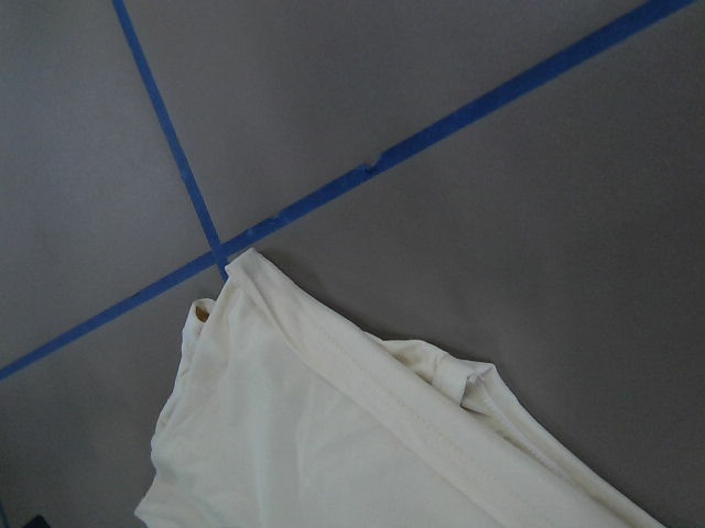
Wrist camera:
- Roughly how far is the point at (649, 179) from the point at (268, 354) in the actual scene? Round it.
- I get 24 centimeters.
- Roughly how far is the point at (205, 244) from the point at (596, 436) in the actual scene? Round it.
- I get 27 centimeters.
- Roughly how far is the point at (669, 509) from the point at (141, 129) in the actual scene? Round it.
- I get 40 centimeters.
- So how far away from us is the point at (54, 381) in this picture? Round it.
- Depth: 46 centimeters.
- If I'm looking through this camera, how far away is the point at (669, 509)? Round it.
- Somewhere near 24 centimeters.
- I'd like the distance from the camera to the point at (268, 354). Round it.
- Maybe 33 centimeters.
